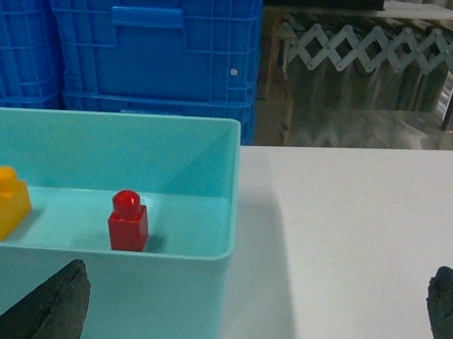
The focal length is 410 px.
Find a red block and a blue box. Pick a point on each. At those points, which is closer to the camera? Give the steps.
Red block: at (128, 219), depth ~ 38.2 cm
Blue box: at (169, 47), depth ~ 61.6 cm
Comparison: 38.2 < 61.6
Closer: red block
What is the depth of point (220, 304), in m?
0.277
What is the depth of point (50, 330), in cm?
7.8
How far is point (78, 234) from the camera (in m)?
0.423
